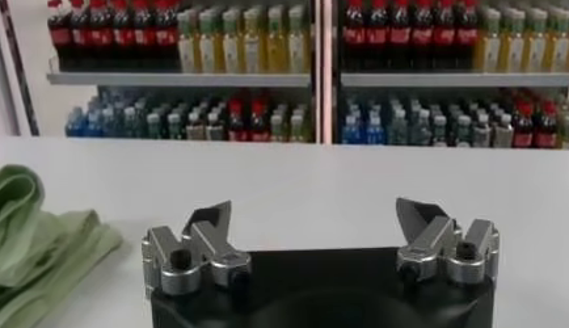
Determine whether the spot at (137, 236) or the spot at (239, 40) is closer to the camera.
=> The spot at (137, 236)
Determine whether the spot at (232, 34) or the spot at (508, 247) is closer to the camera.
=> The spot at (508, 247)
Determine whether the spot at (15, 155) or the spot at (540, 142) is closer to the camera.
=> The spot at (15, 155)
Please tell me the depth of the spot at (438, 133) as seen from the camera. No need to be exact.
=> 142 centimetres
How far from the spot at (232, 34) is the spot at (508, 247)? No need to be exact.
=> 120 centimetres
